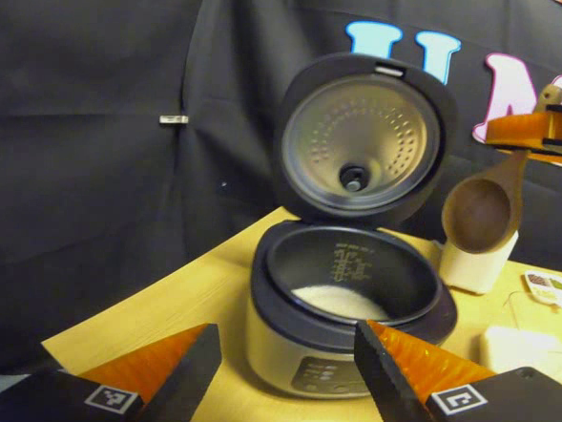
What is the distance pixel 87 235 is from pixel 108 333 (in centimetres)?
49.2

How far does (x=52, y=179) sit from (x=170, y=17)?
628mm

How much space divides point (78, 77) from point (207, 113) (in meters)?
0.46

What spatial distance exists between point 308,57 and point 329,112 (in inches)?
23.42

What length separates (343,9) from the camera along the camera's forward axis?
712 millimetres

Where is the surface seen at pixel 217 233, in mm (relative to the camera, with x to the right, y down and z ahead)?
(-220, 89, 1033)

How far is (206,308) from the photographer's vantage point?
0.44 m

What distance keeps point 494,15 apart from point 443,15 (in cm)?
17.8

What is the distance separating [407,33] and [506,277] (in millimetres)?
801

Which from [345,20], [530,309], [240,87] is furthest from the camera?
[240,87]

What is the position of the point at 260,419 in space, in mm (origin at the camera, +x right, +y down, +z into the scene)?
(-24, 263, 262)

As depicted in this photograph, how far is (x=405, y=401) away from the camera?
0.07 metres

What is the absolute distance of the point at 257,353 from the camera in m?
0.29

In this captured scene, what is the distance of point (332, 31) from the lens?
748 mm

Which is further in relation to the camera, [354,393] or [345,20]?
[345,20]

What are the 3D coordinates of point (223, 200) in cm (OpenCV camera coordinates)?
(-19.2, -4.0, 101.0)

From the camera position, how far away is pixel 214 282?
508 millimetres

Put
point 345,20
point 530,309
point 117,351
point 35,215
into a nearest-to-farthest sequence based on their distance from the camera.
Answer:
point 117,351 < point 530,309 < point 35,215 < point 345,20

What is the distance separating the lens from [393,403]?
0.08 metres

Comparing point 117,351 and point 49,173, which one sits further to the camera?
point 49,173

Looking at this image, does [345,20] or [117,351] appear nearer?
[117,351]

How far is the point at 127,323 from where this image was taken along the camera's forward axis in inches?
14.49

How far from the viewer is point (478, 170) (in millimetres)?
727
